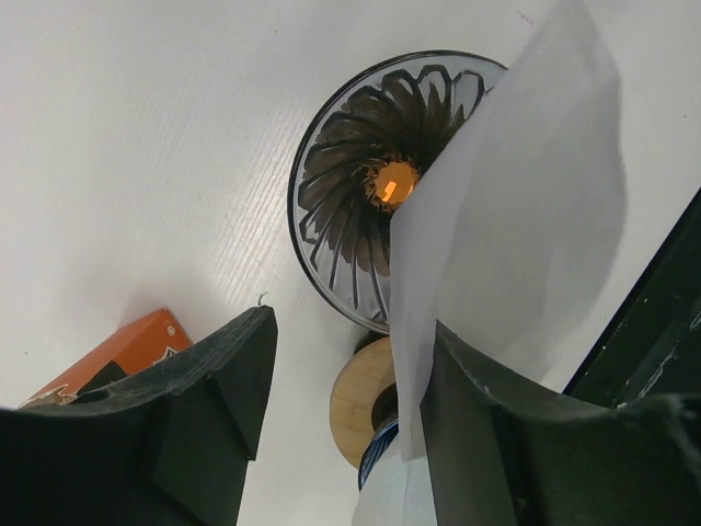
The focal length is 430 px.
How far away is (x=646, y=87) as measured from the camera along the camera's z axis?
1.145 feet

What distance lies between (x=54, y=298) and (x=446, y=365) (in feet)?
1.293

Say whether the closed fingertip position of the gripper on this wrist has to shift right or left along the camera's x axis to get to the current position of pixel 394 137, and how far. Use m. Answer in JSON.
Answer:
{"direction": "right", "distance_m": 0.022}

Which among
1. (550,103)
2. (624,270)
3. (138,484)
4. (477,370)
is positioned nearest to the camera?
(138,484)

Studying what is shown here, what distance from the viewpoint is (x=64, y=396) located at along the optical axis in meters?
0.252

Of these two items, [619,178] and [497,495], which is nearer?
[497,495]

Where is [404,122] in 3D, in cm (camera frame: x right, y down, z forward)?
(2.1, -6.1, 18.1)

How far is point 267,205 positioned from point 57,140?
172mm

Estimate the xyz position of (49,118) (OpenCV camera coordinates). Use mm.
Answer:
(-239, -116, 332)

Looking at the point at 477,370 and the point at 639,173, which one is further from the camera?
the point at 639,173

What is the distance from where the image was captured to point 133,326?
0.361 metres

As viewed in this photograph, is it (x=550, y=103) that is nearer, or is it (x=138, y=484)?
(x=138, y=484)

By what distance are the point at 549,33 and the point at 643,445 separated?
38.3 centimetres

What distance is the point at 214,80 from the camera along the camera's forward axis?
33.1 cm

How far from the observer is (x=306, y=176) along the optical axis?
0.520ft

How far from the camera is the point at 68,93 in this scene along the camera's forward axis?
328 mm

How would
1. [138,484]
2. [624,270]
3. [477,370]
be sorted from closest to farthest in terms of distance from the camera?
[138,484], [477,370], [624,270]

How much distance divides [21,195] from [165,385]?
36.6cm

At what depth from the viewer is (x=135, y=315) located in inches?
14.87

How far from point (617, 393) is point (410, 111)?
15.50 inches

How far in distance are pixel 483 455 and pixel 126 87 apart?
0.371m

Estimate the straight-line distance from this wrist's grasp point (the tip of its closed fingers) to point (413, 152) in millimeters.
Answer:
102

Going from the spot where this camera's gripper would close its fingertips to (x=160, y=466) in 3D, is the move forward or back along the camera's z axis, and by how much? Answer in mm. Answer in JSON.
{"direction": "back", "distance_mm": 85}

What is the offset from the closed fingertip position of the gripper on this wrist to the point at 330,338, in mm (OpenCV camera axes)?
(-18, 49, 244)

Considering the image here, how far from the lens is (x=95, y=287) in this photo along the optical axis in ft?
1.212

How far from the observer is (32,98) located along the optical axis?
327 millimetres

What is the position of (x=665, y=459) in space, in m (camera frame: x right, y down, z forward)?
(0.023, 0.014, 0.032)
